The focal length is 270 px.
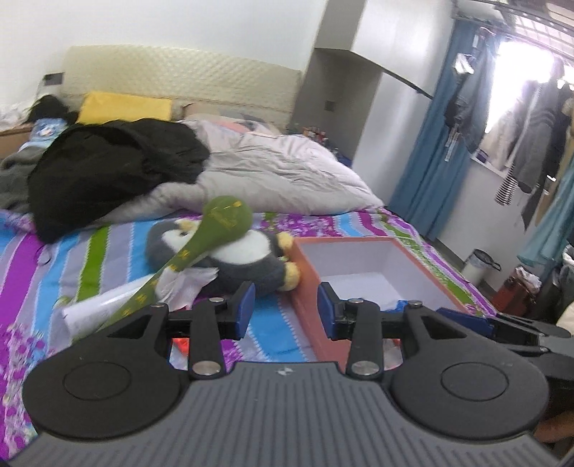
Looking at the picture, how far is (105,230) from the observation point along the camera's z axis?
21.75 inches

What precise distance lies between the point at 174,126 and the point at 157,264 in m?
0.689

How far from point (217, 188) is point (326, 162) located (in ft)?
2.550

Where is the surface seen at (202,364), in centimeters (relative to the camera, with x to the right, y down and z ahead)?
(-2.2, 3.6, 6.1)

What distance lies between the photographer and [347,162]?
2.077 m

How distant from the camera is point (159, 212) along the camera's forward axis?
25.03 inches

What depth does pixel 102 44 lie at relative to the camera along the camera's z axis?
1.188 meters

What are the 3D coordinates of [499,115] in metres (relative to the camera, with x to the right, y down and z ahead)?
(1.355, -0.700, 1.190)

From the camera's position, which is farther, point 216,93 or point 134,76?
point 216,93

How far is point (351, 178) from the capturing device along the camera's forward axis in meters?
1.300

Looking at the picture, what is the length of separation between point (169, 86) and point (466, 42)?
251.2 cm

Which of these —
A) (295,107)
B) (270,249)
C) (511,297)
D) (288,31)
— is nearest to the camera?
(270,249)

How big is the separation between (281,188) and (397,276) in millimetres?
436

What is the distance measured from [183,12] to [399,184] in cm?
243.7

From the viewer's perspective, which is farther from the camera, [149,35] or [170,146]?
[149,35]

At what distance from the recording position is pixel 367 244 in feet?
2.166

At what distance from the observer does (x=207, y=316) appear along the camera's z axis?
0.089m

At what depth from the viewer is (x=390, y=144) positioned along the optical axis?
7.107 feet

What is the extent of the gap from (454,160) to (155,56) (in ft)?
8.168

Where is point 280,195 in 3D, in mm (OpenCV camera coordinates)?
(-20, -90, 817)

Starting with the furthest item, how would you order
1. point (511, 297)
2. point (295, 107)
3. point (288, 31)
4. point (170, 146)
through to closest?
point (295, 107)
point (288, 31)
point (511, 297)
point (170, 146)

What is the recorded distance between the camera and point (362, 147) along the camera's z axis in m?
2.059

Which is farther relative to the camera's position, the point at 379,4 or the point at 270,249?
the point at 379,4
